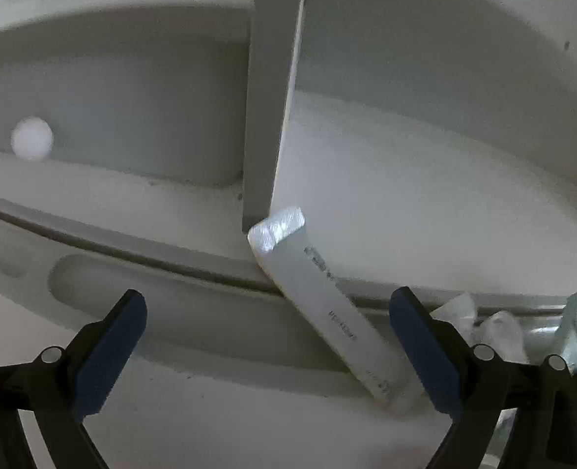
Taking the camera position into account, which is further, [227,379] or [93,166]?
[93,166]

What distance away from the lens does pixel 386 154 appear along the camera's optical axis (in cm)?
17.5

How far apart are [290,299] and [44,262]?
0.109m

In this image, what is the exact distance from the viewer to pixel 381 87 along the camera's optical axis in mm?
211

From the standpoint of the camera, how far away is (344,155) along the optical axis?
168mm

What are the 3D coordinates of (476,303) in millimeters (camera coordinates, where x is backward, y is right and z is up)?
(-125, 93, -35)

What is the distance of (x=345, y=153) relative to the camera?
6.64 inches

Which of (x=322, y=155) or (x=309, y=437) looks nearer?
(x=309, y=437)

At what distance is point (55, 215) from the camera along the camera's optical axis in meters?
0.113

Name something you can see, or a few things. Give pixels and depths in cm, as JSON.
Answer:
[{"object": "white desk", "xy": [215, 453], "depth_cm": 8.0}, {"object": "white tube", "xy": [328, 310], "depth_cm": 10.8}, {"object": "small white round knob", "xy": [31, 138], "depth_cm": 10.3}]

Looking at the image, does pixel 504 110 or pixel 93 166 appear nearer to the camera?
pixel 93 166

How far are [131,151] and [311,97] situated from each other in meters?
0.132

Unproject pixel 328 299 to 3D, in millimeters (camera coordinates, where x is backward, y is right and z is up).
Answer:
(-110, 15, -24)

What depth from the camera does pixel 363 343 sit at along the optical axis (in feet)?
0.343

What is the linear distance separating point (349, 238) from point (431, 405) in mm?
84

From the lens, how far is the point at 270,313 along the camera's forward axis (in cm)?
11.1

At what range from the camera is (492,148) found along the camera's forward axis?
211 millimetres
